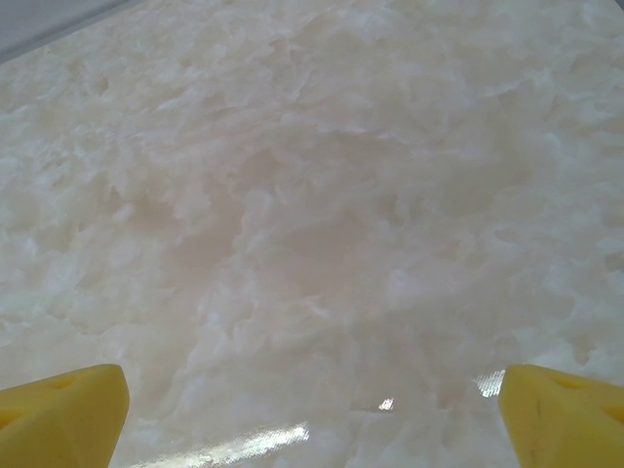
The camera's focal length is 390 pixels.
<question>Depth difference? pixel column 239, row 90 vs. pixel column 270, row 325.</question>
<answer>6.6 centimeters</answer>
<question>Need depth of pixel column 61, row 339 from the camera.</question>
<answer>25.2 centimeters</answer>
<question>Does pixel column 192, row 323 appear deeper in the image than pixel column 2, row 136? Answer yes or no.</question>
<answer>No</answer>
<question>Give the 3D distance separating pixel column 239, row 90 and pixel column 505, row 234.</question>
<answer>21.3 centimeters</answer>
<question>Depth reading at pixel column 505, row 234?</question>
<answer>21.6 centimeters</answer>
